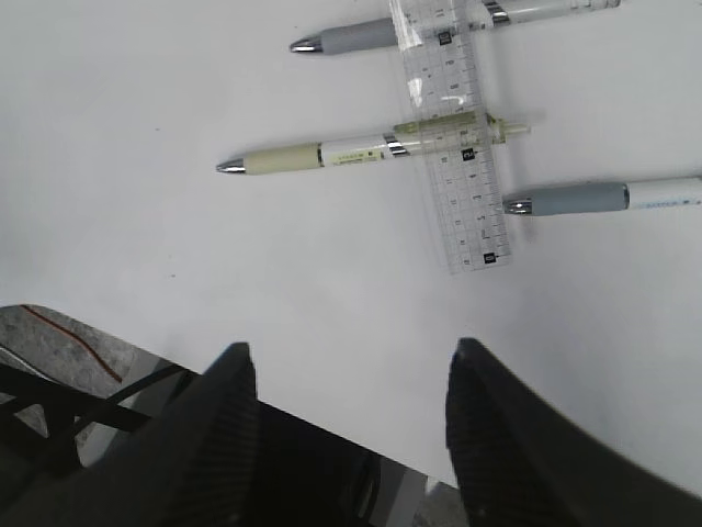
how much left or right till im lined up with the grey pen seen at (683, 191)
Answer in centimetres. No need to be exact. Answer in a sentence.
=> It comes to 15 centimetres right.
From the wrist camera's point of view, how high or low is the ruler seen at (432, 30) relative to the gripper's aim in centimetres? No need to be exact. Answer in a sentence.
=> The ruler seen at (432, 30) is 6 centimetres up.
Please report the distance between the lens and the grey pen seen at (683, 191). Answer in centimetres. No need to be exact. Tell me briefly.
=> Roughly 23 centimetres.
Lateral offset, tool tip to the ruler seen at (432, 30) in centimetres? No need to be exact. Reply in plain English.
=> 4 centimetres right to line up with the ruler seen at (432, 30).
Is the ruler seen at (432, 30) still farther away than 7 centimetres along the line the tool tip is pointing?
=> Yes.
